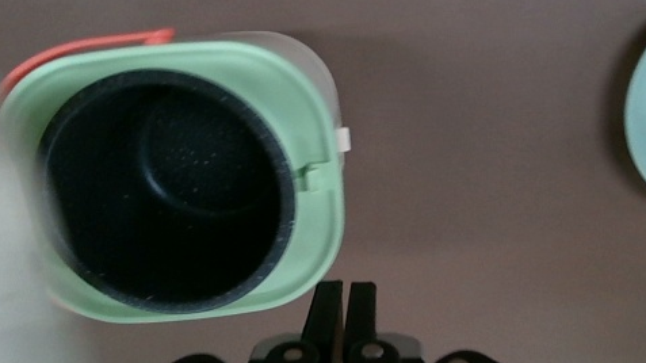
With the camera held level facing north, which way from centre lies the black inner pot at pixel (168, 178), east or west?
west
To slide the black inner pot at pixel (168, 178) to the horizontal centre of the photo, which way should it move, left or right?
right
